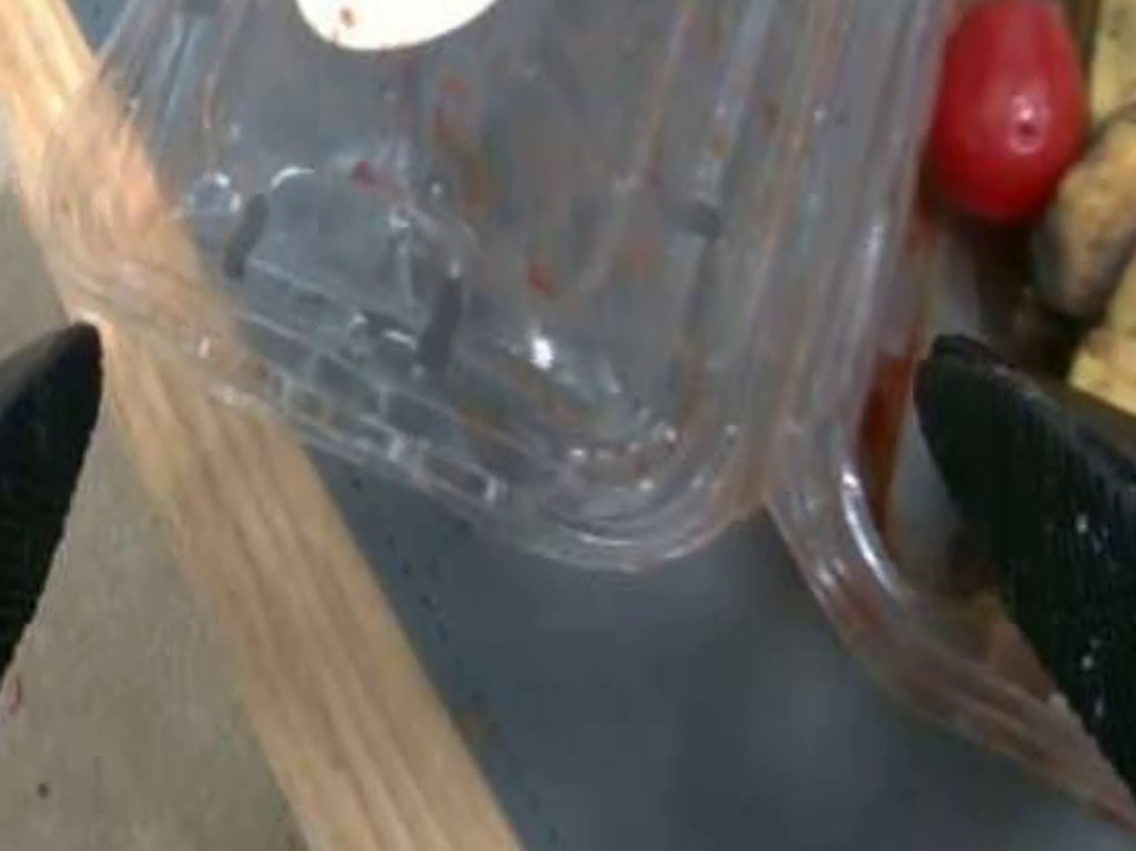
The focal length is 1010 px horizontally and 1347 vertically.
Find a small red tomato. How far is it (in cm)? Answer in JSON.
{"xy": [1006, 137], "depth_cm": 13.9}
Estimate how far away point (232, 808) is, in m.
0.863
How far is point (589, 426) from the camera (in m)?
0.129
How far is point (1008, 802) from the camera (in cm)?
12.5
